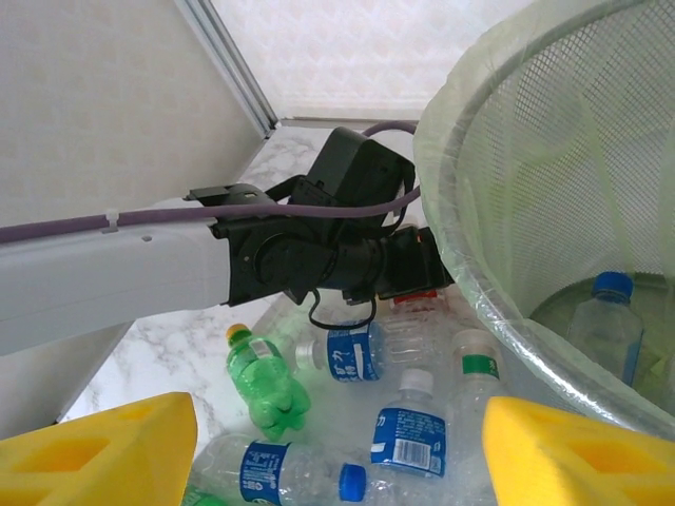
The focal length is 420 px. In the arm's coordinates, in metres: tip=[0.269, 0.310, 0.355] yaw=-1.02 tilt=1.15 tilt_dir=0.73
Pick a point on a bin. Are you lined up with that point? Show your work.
Bin: at (454, 158)
Spot straight below the gripper: below the image
Error right in the image ≈ 0.040 m
Error up in the image ≈ 0.140 m
Image right, in the arm's axes = (cos(yaw), sin(yaw)) = (cos(-1.02), sin(-1.02)) = (0.523, -0.852)
Image up, in the arm's axes = (-sin(yaw), cos(yaw)) = (0.852, 0.523)
Move = error right × image right + error up × image up = 0.040 × (0.523, -0.852) + 0.140 × (0.852, 0.523) = (0.140, 0.039) m
Goal = tip + move = (0.269, 0.310) + (0.140, 0.039) = (0.409, 0.349) m
Distance to move = √(0.140² + 0.039²) = 0.145 m
Lined up (within 0.02 m)? 0.145 ≥ 0.02, so no
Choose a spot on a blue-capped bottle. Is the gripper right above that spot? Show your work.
Blue-capped bottle: at (606, 322)
Spot straight below the gripper: below the image
Error right in the image ≈ 0.137 m
Error up in the image ≈ 0.154 m
Image right, in the arm's axes = (cos(yaw), sin(yaw)) = (cos(-1.02), sin(-1.02)) = (0.523, -0.852)
Image up, in the arm's axes = (-sin(yaw), cos(yaw)) = (0.852, 0.523)
Move = error right × image right + error up × image up = 0.137 × (0.523, -0.852) + 0.154 × (0.852, 0.523) = (0.203, -0.036) m
Goal = tip + move = (0.269, 0.310) + (0.203, -0.036) = (0.472, 0.274) m
Distance to move = √(0.203² + (-0.036)²) = 0.206 m
Lined up (within 0.02 m)? 0.206 ≥ 0.02, so no
